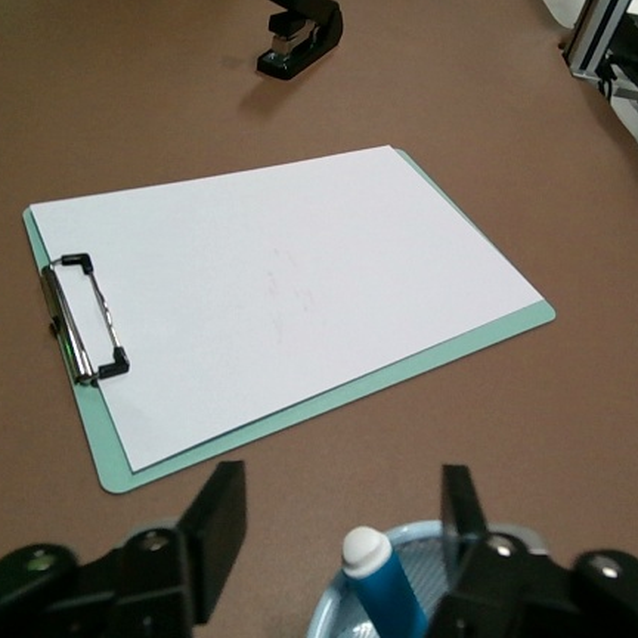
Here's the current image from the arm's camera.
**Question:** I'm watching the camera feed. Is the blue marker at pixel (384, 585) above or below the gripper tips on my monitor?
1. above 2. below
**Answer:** 2.

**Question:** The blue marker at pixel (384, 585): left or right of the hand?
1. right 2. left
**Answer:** 1.

